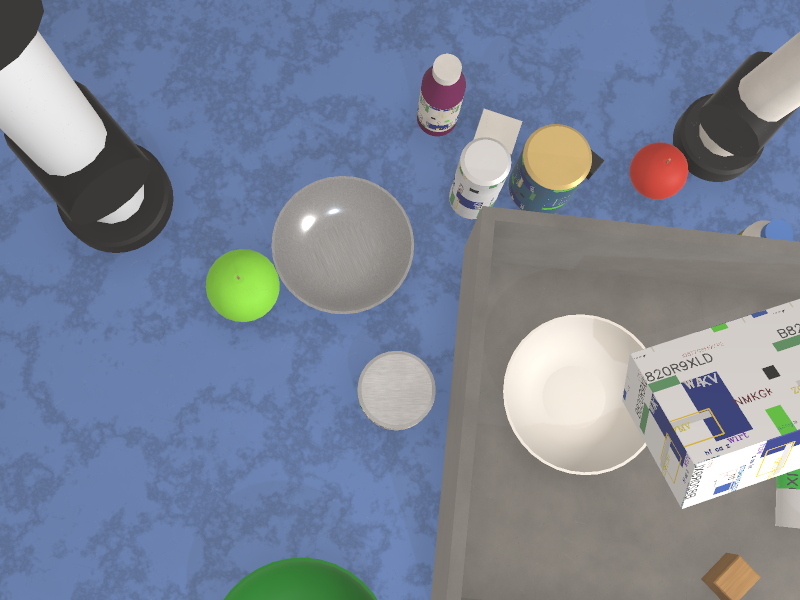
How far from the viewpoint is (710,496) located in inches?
36.13

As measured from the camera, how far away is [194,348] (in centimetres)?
107.9

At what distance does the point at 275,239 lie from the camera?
1060mm

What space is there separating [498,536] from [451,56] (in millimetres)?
517

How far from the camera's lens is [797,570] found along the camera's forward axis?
41.62 inches

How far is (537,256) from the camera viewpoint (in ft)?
3.493

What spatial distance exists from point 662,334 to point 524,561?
0.299m

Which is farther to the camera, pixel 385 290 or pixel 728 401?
pixel 385 290

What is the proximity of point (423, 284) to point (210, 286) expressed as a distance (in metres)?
0.240

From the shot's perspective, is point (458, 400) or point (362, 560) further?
point (362, 560)

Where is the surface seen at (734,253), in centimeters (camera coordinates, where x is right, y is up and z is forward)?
(33.6, 4.7, 97.0)

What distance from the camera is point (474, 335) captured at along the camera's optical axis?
92.2 cm

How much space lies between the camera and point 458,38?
116.2cm

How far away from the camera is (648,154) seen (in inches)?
42.80

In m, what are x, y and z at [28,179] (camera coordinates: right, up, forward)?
(-0.427, 0.138, 1.107)

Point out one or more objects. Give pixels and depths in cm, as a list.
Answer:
- block [730, 577]: 101.3 cm

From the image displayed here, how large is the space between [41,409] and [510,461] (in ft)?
1.703

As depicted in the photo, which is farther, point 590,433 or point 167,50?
point 167,50
